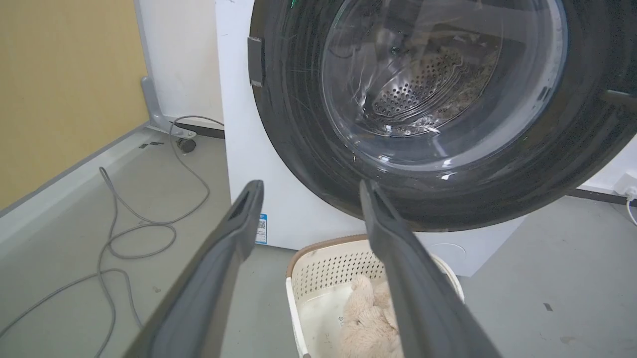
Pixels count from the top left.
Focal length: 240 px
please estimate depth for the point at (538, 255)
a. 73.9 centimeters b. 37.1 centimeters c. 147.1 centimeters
a.
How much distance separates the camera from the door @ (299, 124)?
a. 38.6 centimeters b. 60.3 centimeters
a.
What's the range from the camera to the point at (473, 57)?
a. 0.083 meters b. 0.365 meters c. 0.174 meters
b.
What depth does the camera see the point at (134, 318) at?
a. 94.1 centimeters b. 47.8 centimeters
b.
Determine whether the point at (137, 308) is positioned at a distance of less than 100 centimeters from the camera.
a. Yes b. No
a.
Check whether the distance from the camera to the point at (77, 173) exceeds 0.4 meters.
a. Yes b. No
a.
